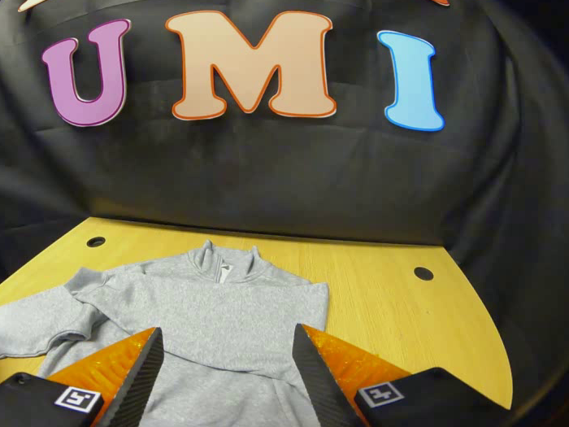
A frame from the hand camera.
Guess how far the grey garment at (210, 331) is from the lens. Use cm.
32.9 centimetres

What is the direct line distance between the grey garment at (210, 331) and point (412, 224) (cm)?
57.7 centimetres

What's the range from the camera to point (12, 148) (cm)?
45.4 centimetres

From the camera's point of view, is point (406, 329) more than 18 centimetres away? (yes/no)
yes

